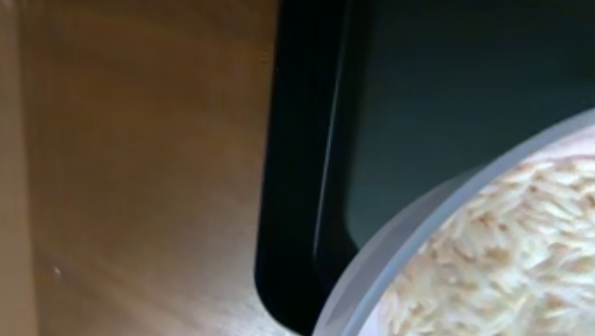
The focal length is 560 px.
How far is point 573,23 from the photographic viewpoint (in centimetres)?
21.8

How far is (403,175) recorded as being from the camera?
27.0 cm

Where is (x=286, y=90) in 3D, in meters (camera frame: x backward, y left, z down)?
(-0.263, 0.005, -0.035)

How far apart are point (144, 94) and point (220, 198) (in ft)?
0.284

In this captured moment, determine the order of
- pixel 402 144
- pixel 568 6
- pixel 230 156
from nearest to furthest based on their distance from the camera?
1. pixel 568 6
2. pixel 402 144
3. pixel 230 156

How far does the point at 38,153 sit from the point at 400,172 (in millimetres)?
313

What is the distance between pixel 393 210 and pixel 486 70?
0.259ft

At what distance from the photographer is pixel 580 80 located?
8.64 inches

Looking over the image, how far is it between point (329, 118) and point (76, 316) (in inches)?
12.15

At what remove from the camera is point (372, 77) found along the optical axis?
0.272m

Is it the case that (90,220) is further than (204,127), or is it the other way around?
(90,220)

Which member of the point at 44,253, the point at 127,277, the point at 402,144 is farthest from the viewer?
the point at 44,253

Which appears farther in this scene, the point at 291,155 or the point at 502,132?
the point at 291,155

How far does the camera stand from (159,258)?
0.390 m

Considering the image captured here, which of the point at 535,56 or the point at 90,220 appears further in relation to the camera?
the point at 90,220

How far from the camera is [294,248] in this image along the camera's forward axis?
0.298m

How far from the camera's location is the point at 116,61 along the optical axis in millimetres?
378

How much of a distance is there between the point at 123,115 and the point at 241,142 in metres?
0.103

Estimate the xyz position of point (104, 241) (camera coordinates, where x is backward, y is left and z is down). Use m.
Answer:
(-0.422, 0.145, 0.056)

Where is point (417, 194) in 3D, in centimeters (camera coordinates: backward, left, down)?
(-26.7, -5.7, 1.3)

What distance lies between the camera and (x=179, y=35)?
34.1 centimetres

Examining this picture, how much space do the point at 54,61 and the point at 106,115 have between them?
2.49 inches

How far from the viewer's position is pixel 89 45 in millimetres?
392
